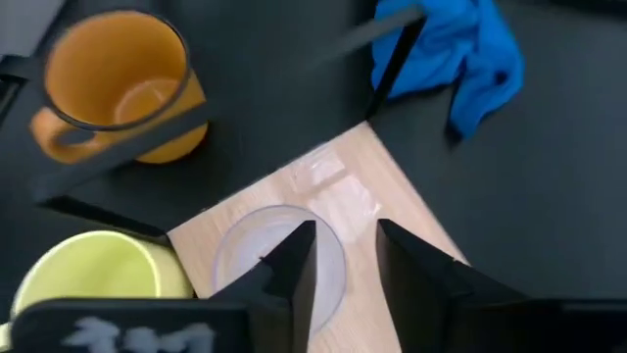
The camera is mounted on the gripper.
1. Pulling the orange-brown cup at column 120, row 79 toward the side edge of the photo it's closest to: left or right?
Left.
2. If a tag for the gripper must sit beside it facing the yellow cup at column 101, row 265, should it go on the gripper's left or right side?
Left.
